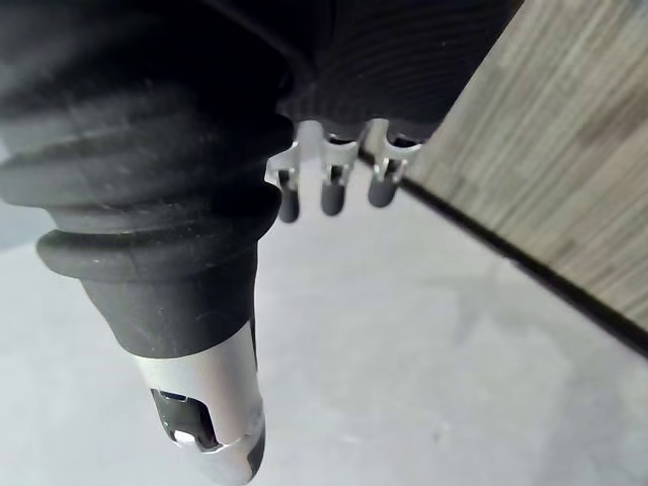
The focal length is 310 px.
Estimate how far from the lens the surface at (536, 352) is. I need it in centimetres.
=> 47.5 cm
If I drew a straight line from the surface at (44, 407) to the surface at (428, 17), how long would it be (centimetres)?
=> 48.9 cm
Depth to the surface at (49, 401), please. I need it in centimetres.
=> 34.8 cm
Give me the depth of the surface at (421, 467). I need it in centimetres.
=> 35.9 cm
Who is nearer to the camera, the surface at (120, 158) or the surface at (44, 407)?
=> The surface at (120, 158)
